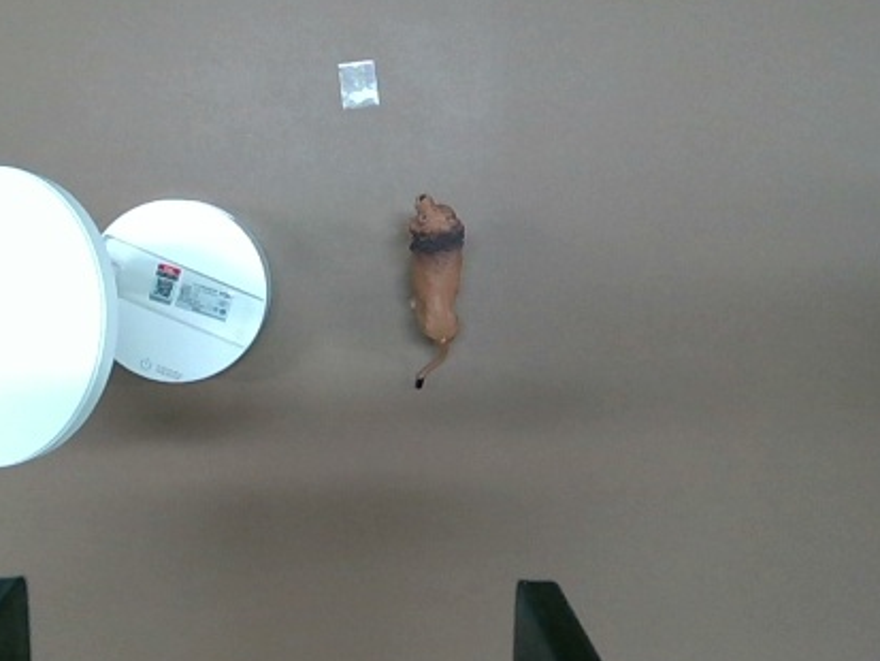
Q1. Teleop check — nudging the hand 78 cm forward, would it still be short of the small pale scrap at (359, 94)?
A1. No.

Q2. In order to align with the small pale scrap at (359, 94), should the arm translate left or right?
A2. I'm going with right.

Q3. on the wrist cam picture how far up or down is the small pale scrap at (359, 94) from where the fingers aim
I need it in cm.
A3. Nudge it 15.4 cm up.

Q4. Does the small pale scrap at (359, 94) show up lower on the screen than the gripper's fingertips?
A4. No.

